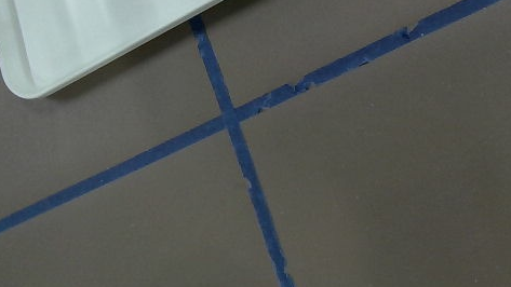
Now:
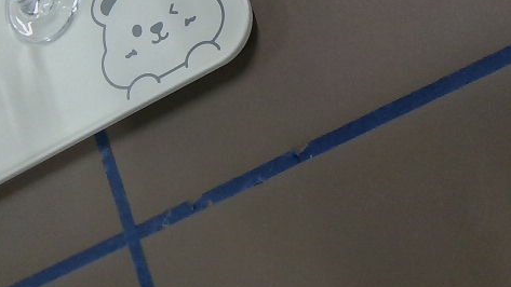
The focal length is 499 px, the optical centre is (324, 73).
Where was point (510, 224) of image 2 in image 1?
out of view
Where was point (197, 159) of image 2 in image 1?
[298, 41]
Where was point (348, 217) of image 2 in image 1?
[462, 95]
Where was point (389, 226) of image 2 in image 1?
[508, 102]
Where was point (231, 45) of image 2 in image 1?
out of view
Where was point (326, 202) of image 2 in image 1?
[439, 80]
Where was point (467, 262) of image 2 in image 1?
out of view
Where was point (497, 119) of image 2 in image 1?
out of view
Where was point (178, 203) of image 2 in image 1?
[279, 85]
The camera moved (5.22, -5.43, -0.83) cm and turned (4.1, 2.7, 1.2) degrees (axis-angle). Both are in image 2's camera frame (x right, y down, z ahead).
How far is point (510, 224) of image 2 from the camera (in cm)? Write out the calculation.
Match in image 1: out of view, so can't triangulate
Estimated depth ≈ 27.3 cm
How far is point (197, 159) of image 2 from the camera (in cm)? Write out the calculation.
Match in image 1: (298, 41)
Lens distortion: small
Without the rotation = (298, 41) rotated by (-4.1, -2.7, -1.2) degrees = (274, 78)
Disparity in y = 78 - 159 = -81 px
Pixels from centre = 78 - 73 = 5 px
Depth = (focal length · move down - pixels from centre · move ahead) / disparity = (499 · (-5.43) - 5 · (-0.83)) / (-81) = (-2709.57 - (-4.15)) / (-81) = -2705.42 / (-81) = 33.4 cm
